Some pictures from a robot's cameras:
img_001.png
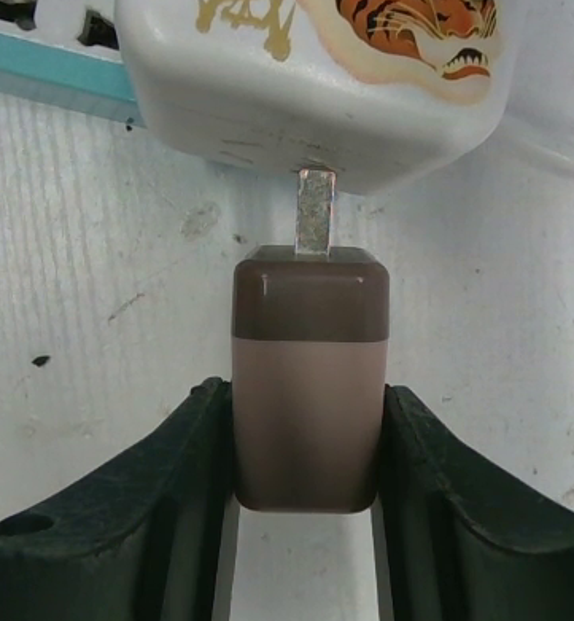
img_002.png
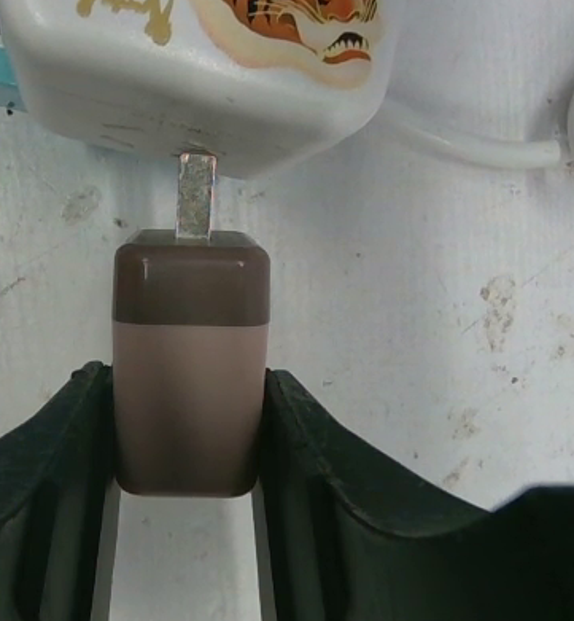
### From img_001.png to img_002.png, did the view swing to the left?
no

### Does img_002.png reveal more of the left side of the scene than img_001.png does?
no

